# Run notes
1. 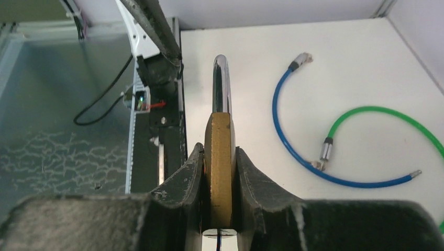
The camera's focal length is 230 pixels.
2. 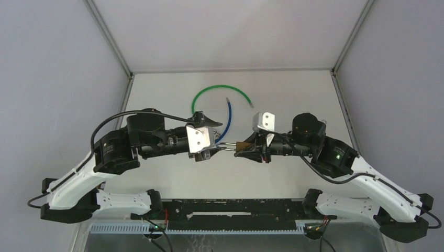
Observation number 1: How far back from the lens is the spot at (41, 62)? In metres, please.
0.633 m from the camera.
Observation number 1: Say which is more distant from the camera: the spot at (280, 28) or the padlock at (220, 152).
The farther one is the spot at (280, 28).
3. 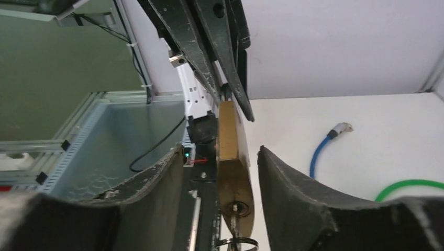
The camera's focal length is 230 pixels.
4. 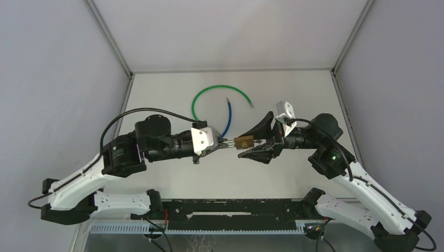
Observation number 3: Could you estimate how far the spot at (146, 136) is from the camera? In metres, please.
The depth is 0.723 m.
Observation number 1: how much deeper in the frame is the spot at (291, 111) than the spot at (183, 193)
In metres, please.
That's about 0.497 m.
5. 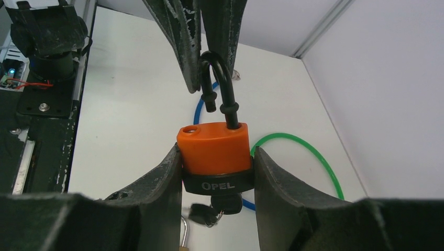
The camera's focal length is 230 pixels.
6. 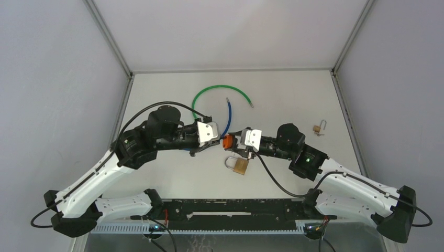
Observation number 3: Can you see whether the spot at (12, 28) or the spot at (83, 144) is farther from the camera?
The spot at (12, 28) is more distant.
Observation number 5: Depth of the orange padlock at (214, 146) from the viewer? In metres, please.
Close to 0.124 m.
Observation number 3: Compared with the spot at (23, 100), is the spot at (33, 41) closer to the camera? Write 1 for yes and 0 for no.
1
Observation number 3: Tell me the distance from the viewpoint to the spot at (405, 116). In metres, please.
It's 0.690 m away.
